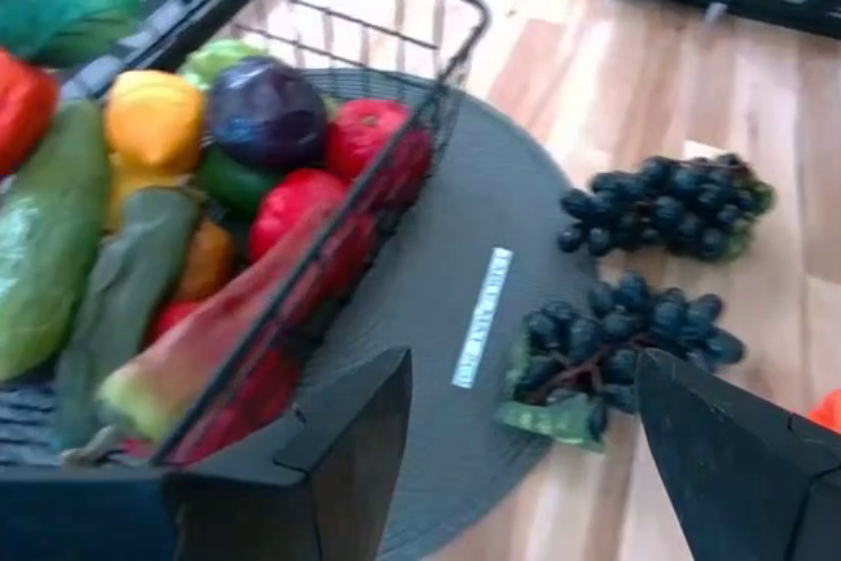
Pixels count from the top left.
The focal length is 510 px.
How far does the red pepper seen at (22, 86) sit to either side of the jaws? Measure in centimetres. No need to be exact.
It comes to 22 centimetres left.
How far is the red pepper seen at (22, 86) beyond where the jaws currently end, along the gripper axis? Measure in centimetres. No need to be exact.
Estimated 14 centimetres.
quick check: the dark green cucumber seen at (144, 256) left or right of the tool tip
I'd say left.
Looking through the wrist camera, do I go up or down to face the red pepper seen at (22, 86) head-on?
Looks like up.
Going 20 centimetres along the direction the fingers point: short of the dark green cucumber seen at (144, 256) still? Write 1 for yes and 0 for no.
0
